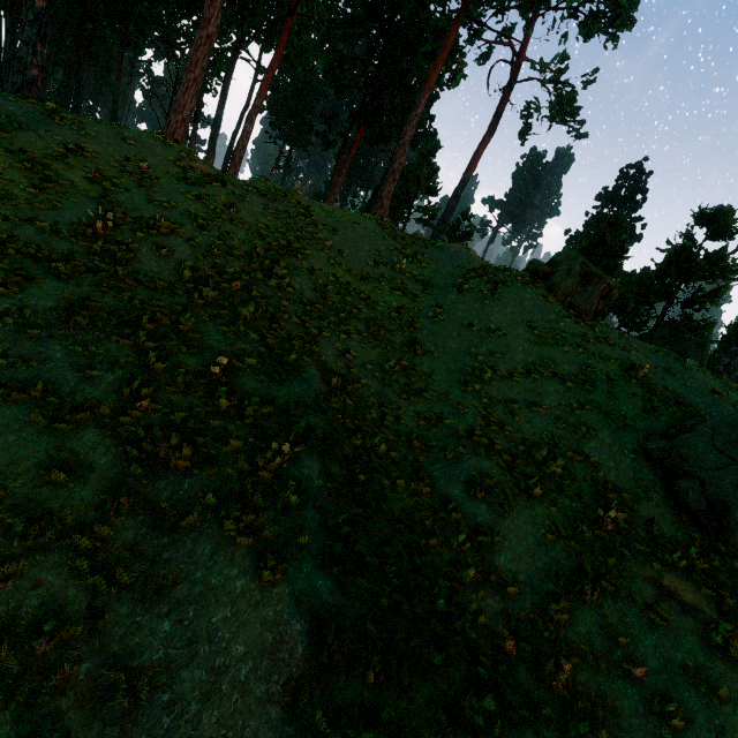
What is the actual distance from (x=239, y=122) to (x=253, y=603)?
6739 centimetres

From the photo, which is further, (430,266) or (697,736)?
(430,266)

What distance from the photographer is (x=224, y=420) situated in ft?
26.5

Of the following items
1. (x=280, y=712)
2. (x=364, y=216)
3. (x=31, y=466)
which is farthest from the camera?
(x=364, y=216)

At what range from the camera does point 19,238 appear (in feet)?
33.4

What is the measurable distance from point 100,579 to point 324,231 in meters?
14.9

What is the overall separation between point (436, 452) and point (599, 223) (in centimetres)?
6148

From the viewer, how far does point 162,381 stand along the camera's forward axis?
827 cm

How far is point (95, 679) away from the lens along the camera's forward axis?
4867 millimetres

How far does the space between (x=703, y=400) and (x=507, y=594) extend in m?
13.2

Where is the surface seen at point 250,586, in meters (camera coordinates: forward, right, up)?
(5.91, -1.89, -3.48)

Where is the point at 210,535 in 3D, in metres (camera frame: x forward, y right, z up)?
(6.22, -2.67, -2.81)

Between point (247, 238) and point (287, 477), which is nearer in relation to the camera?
point (287, 477)

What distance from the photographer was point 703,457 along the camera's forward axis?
11.0 m

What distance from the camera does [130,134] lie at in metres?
15.2

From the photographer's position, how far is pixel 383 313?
15227 mm

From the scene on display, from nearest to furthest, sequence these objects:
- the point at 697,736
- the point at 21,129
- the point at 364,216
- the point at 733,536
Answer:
1. the point at 697,736
2. the point at 733,536
3. the point at 21,129
4. the point at 364,216

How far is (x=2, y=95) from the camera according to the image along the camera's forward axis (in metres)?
13.6

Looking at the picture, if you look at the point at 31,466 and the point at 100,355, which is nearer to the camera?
the point at 31,466

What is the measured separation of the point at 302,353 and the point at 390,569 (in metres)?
6.74

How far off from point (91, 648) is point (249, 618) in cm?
204

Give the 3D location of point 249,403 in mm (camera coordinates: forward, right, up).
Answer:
(8727, -2822, -804)

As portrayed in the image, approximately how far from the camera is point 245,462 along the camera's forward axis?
7316mm
